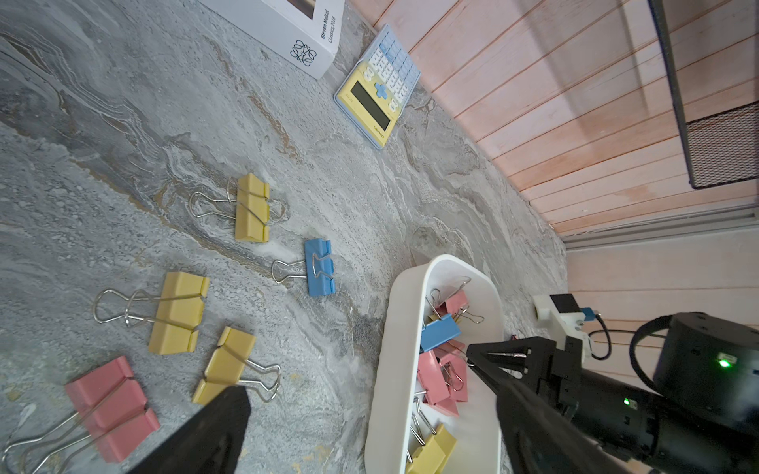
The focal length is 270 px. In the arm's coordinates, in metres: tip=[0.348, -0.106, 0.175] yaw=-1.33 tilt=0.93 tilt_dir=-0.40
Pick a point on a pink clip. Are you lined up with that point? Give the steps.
Pink clip: pixel (122, 417)
Spot straight below the gripper: (249, 347)
Offset right in the image: about -0.071 m
Offset up in the image: about -0.030 m
Image right, in the arm's axes = (cos(yaw), sin(yaw)) = (cos(-1.33), sin(-1.33)) = (0.238, -0.971)
Image up, in the arm's axes = (-sin(yaw), cos(yaw)) = (0.971, 0.238)
Move = offset right * image right + offset up * image up = -0.071 * (0.238, -0.971) + (-0.030) * (0.971, 0.238) = (-0.046, 0.062) m
New position = tip + move = (0.348, -0.106) + (-0.046, 0.062) = (0.302, -0.044) m
Distance to move = sqrt((-0.046)^2 + 0.062^2) = 0.077 m
Lined up (within 0.02 m)? 0.077 >= 0.02, so no
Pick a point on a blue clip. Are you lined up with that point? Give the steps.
Blue clip: pixel (320, 267)
Spot straight below the gripper: (249, 347)
Offset right in the image: about 0.051 m
Offset up in the image: about 0.064 m
Image right, in the arm's axes = (cos(yaw), sin(yaw)) = (cos(-1.33), sin(-1.33)) = (0.238, -0.971)
Image up, in the arm's axes = (-sin(yaw), cos(yaw)) = (0.971, 0.238)
Move = offset right * image right + offset up * image up = 0.051 * (0.238, -0.971) + 0.064 * (0.971, 0.238) = (0.074, -0.034) m
New position = tip + move = (0.348, -0.106) + (0.074, -0.034) = (0.422, -0.140) m
Distance to move = sqrt(0.074^2 + (-0.034)^2) = 0.081 m
Lined up (within 0.02 m)? 0.081 >= 0.02, so no
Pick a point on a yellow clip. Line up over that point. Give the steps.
Yellow clip: pixel (180, 307)
Spot straight below the gripper: (249, 347)
Offset right in the image: about -0.051 m
Offset up in the image: about 0.030 m
Image right, in the arm's axes = (cos(yaw), sin(yaw)) = (cos(-1.33), sin(-1.33)) = (0.238, -0.971)
Image up, in the arm's axes = (-sin(yaw), cos(yaw)) = (0.971, 0.238)
Move = offset right * image right + offset up * image up = -0.051 * (0.238, -0.971) + 0.030 * (0.971, 0.238) = (0.017, 0.057) m
New position = tip + move = (0.348, -0.106) + (0.017, 0.057) = (0.365, -0.049) m
Distance to move = sqrt(0.017^2 + 0.057^2) = 0.059 m
Lined up already (within 0.02 m)? 0.059 >= 0.02, so no
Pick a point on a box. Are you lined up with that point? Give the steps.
Box: pixel (296, 27)
Spot straight below the gripper: (249, 347)
Offset right in the image: about 0.003 m
Offset up in the image: about 0.262 m
Image right, in the arm's axes = (cos(yaw), sin(yaw)) = (cos(-1.33), sin(-1.33)) = (0.238, -0.971)
Image up, in the arm's axes = (-sin(yaw), cos(yaw)) = (0.971, 0.238)
Move = offset right * image right + offset up * image up = 0.003 * (0.238, -0.971) + 0.262 * (0.971, 0.238) = (0.255, 0.059) m
New position = tip + move = (0.348, -0.106) + (0.255, 0.059) = (0.603, -0.047) m
Distance to move = sqrt(0.255^2 + 0.059^2) = 0.262 m
Lined up (within 0.02 m)? 0.262 >= 0.02, so no
